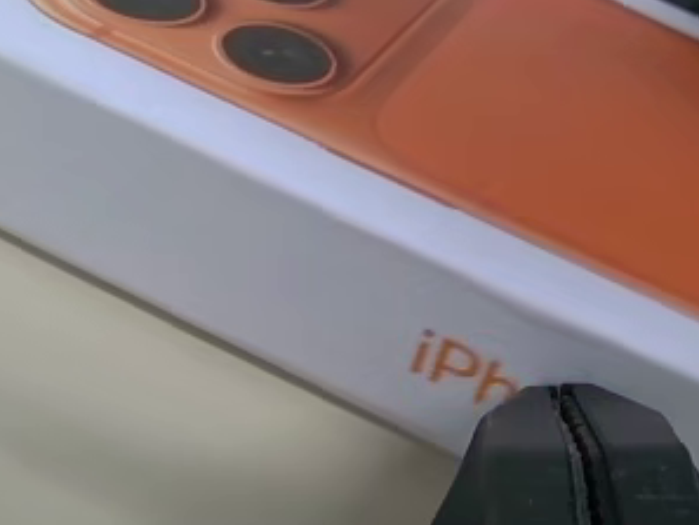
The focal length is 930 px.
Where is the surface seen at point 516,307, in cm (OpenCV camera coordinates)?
(1.7, 0.5, 9.5)

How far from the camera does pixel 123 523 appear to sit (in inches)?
4.03

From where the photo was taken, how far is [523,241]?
0.101 metres

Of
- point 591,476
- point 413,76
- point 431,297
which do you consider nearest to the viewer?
point 591,476

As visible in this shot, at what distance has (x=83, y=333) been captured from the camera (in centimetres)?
12.1

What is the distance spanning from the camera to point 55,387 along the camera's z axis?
114 mm

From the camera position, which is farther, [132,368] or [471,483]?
[132,368]

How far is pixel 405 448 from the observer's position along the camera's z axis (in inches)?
4.63

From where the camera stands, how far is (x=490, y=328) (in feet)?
0.323

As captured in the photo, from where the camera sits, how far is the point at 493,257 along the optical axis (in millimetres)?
98

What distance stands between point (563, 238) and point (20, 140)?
0.211 feet

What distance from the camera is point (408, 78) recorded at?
122 mm

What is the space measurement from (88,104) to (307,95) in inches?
0.96

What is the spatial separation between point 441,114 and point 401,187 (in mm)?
17

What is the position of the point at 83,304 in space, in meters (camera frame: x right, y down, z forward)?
(-0.034, 0.006, 0.124)

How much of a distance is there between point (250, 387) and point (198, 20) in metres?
0.047

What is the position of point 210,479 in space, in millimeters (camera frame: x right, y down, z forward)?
(-16, 25, 109)

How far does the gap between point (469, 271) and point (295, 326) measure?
0.97 inches

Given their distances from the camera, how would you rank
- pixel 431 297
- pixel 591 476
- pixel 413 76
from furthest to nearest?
pixel 413 76 → pixel 431 297 → pixel 591 476

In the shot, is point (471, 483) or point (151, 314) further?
point (151, 314)

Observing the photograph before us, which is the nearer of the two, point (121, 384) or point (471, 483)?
point (471, 483)

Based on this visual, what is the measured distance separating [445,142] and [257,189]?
0.95 inches

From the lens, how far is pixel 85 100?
0.349 ft
